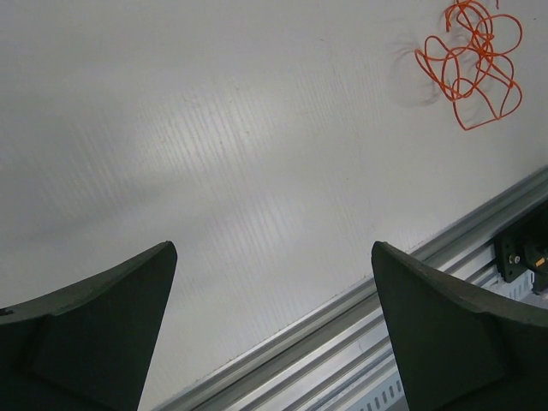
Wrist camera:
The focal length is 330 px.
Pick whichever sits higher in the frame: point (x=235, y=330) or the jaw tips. The jaw tips.
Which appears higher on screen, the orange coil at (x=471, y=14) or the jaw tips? The orange coil at (x=471, y=14).
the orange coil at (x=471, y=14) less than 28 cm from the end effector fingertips No.
